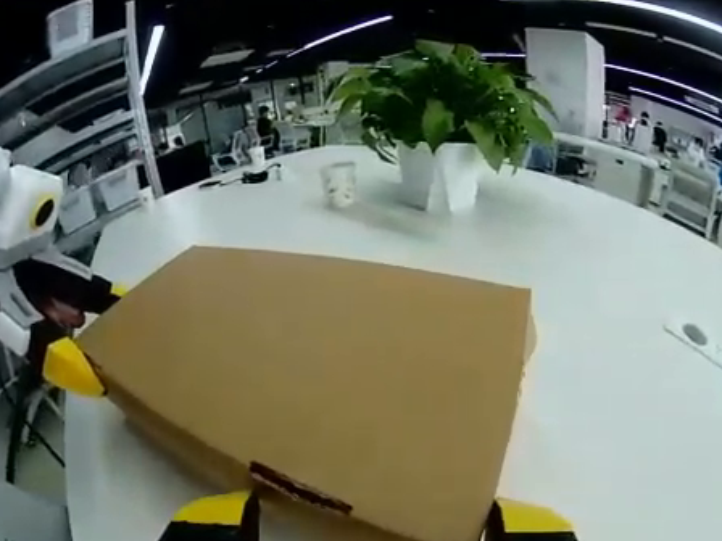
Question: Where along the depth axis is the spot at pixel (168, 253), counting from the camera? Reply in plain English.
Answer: Maybe 574 mm.

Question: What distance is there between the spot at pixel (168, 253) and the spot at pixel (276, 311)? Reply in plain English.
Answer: About 520 mm apart.

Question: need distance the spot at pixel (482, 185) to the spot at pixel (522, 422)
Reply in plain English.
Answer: roughly 662 mm

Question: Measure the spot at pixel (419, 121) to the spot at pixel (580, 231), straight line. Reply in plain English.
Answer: ~330 mm

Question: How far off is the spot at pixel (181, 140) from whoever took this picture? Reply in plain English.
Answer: Looks like 5211 mm.

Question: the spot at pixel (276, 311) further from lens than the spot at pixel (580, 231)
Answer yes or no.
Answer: no

